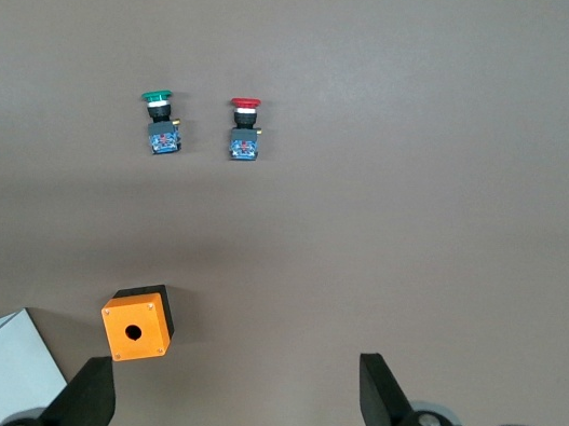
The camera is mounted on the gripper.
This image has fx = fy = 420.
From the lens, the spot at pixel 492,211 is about 591 millimetres away.
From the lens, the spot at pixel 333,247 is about 594 millimetres away.
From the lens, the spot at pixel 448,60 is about 544 millimetres away.
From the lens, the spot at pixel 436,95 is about 553 millimetres away.
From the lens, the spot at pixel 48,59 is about 522 millimetres away.
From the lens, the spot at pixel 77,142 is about 547 millimetres away.
